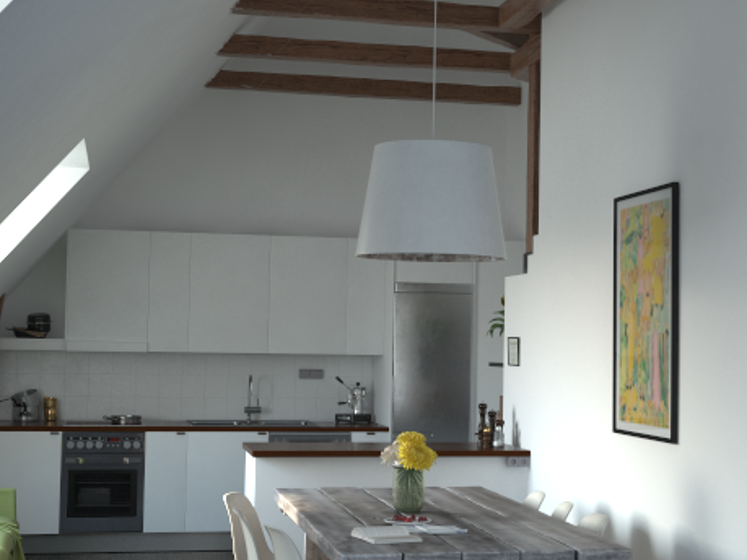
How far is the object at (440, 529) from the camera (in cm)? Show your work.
Endpoints: (413, 528), (467, 531)
Actual span ≈ 22.3 cm
Span in the image = √((467 - 413)² + (531 - 528)²) = 54 px
Focal length ≈ 1440 px
Depth = focal length · actual span / span in the image = 1440 · 22.3 / 54 = 594.7 cm
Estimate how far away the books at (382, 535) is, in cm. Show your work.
Endpoints: (352, 537), (421, 536)
Actual span ≈ 27.3 cm
Span in the image = √((421 - 352)² + (537 - 536)²) = 69 px
Depth = focal length · actual span / span in the image = 1440 · 27.3 / 69 = 569.7 cm
